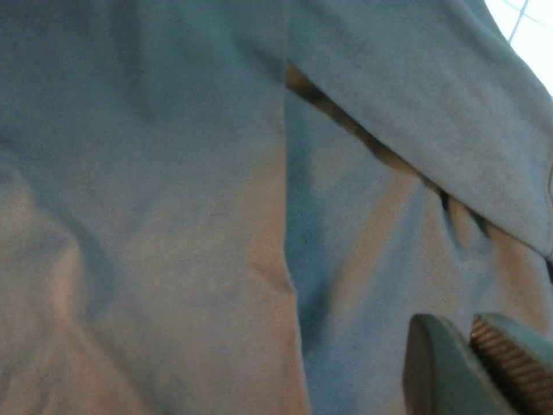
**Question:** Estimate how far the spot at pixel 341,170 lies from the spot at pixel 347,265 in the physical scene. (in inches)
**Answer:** around 1.9in

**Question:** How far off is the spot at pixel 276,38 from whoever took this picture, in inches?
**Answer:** around 10.7in

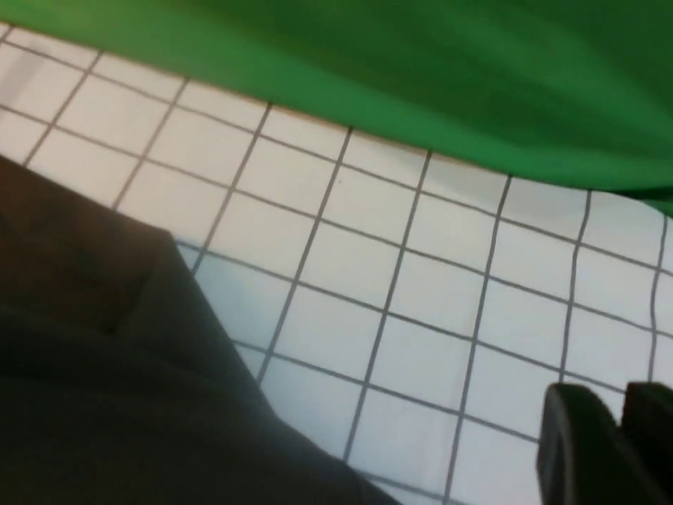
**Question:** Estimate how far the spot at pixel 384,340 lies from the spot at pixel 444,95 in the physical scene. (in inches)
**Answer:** around 5.3in

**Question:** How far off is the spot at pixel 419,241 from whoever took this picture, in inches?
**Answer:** around 13.0in

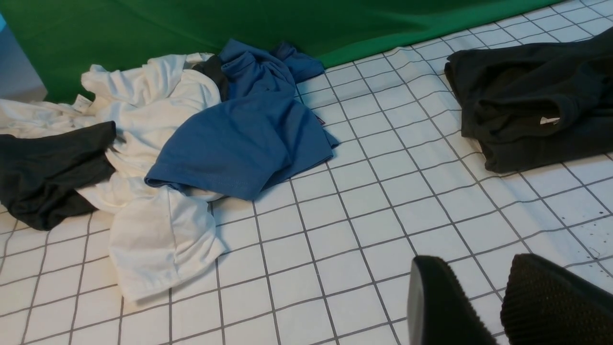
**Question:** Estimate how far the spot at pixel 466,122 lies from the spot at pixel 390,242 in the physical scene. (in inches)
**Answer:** around 7.3in

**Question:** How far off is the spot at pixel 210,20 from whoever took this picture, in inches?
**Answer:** around 23.9in

